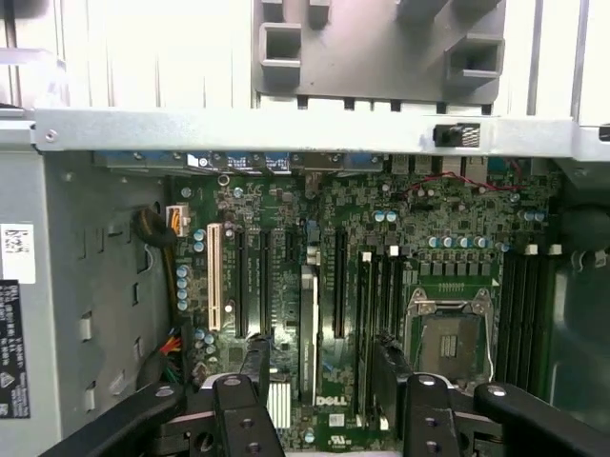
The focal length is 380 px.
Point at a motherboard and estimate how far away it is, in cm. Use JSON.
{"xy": [310, 281], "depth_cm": 24.8}
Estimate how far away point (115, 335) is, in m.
0.224
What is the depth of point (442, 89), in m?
0.316
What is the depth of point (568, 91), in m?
0.323
